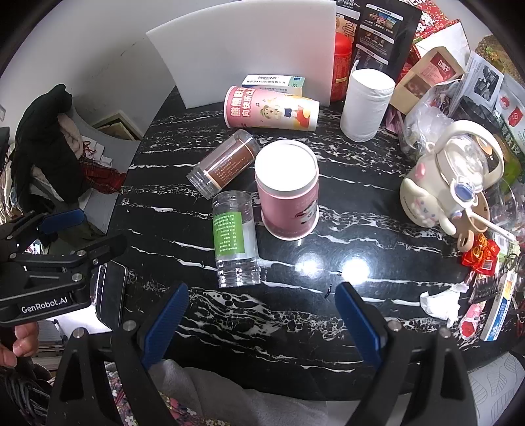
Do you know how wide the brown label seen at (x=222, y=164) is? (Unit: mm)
approx. 55 millimetres

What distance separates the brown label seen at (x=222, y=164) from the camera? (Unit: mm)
approx. 292 millimetres

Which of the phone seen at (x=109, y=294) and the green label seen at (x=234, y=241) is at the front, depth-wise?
the green label

